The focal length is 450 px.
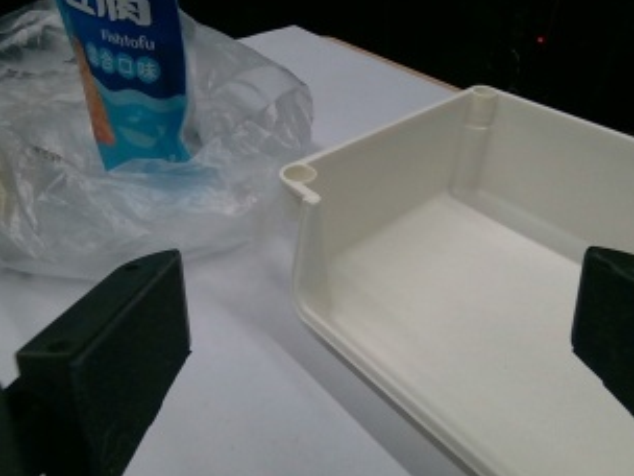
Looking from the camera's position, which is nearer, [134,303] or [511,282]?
[134,303]

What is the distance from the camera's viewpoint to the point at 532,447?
0.206 metres

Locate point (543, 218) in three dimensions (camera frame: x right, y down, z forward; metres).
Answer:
(0.163, -0.014, 0.319)

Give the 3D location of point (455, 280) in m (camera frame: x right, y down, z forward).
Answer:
(0.089, 0.027, 0.287)

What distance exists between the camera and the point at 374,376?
208 millimetres

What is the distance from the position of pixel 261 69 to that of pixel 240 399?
23.7cm

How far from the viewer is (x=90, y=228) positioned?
0.249 meters

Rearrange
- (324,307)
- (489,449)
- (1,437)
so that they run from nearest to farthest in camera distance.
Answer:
(1,437) → (489,449) → (324,307)

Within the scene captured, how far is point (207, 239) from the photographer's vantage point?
0.873 ft

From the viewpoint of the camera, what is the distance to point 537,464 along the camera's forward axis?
7.88 inches

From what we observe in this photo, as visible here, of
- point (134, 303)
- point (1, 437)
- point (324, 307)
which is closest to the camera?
point (1, 437)

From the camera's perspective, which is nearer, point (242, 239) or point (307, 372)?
point (307, 372)

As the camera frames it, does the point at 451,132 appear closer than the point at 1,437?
No

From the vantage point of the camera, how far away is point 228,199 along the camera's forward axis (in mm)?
254

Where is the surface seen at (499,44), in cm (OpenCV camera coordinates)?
(68.7, -72.6, 166.1)

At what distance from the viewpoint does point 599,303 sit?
8.1cm

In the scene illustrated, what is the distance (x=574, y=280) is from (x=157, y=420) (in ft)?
0.855

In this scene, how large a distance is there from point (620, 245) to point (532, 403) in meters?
0.134

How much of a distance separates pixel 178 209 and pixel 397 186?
14.3 centimetres

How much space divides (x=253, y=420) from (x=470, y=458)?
100mm

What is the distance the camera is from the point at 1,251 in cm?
26.0

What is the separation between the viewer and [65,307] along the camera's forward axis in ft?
0.883

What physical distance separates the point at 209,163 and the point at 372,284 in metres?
0.124
